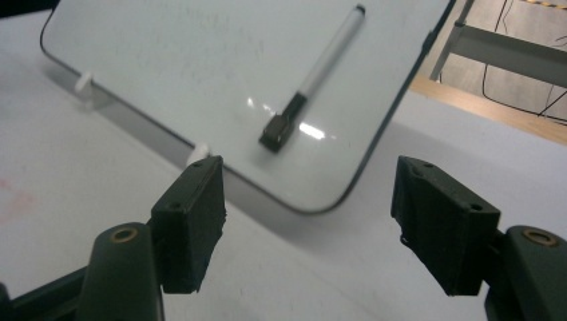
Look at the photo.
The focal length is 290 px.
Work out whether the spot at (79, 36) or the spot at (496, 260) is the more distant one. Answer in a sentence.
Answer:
Between the spot at (79, 36) and the spot at (496, 260), the object deeper in the scene is the spot at (79, 36).
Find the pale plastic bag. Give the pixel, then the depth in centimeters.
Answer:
I can't spot any pale plastic bag.
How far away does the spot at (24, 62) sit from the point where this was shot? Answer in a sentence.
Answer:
In this image, the depth of the spot at (24, 62) is roughly 36.5 centimetres.
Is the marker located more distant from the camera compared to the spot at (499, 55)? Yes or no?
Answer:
No.
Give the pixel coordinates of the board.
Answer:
(201, 66)
